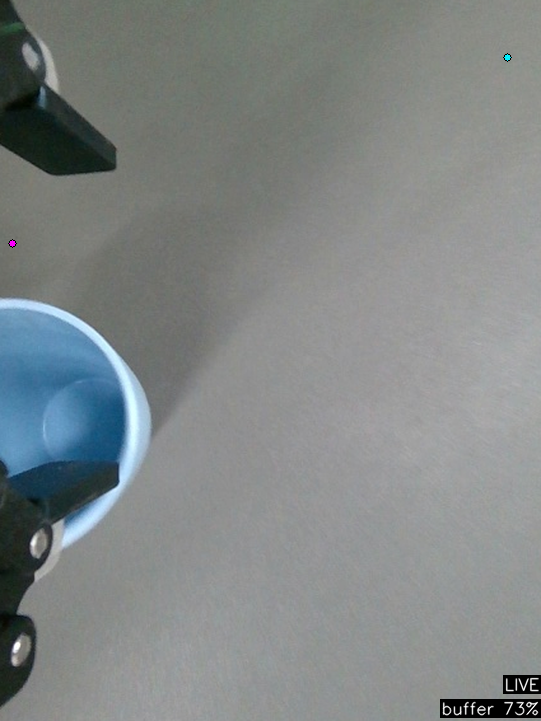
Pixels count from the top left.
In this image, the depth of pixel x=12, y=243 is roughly 261 mm.
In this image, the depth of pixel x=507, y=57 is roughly 294 mm.
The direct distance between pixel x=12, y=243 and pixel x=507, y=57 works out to 310 mm.
